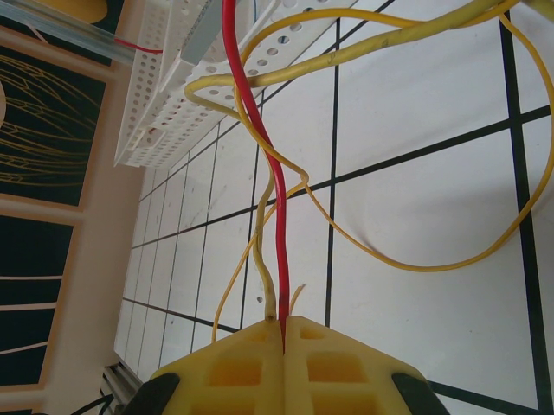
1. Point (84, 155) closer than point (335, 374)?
no
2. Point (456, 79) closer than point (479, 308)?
no
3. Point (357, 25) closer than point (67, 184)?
yes
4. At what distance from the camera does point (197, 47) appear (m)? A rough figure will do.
I'd estimate 0.24 m.
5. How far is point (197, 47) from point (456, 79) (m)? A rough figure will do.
Somewhere around 0.17 m.
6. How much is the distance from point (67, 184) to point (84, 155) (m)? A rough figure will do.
Approximately 0.08 m.
